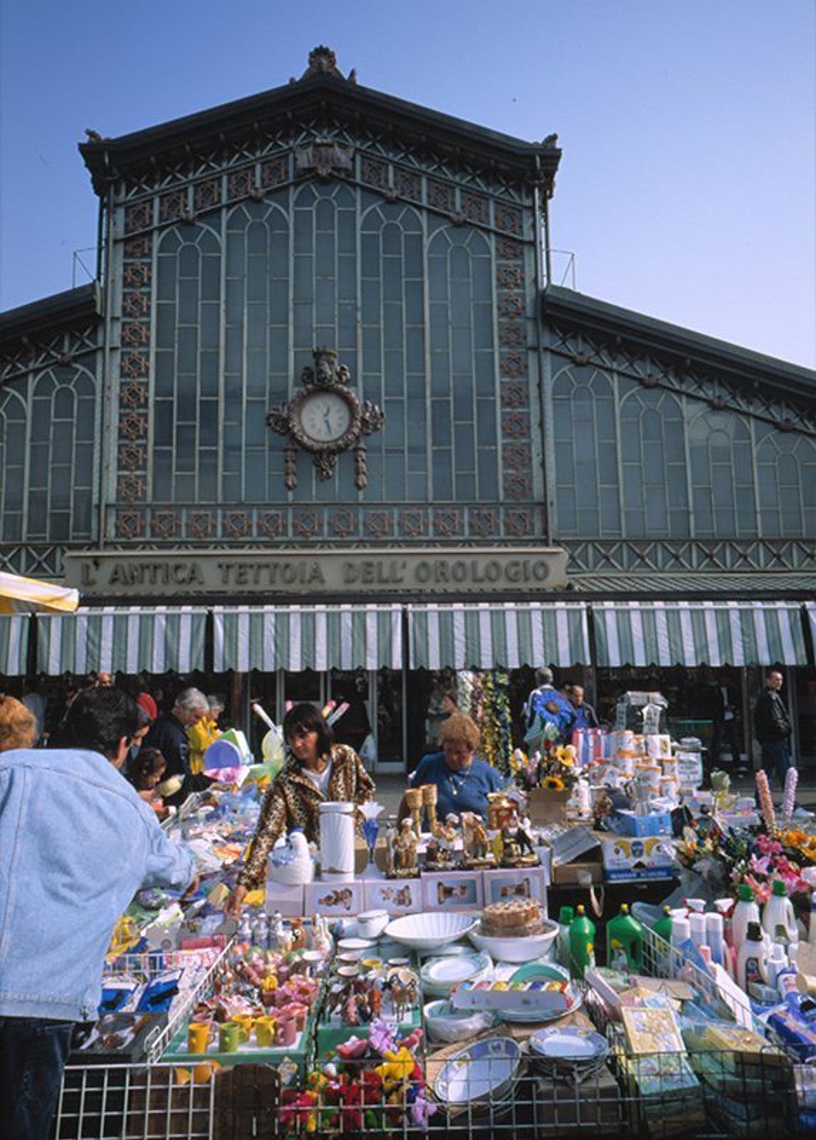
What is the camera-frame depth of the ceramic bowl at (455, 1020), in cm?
295.9
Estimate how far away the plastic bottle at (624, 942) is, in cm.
371.5
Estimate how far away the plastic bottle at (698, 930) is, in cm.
343.8
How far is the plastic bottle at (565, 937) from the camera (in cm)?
384.0
